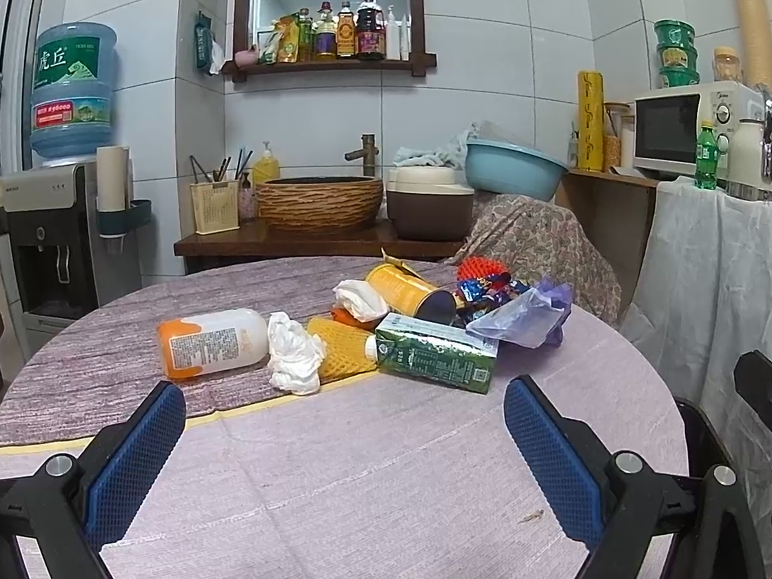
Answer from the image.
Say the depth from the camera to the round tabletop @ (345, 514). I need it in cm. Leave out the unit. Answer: 23.2
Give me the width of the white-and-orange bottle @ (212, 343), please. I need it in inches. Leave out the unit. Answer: 2.5
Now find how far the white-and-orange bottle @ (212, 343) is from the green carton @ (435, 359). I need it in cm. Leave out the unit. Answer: 22.0
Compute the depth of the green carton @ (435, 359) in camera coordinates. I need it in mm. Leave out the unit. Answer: 373
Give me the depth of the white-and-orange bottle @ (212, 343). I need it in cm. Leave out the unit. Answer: 37.5
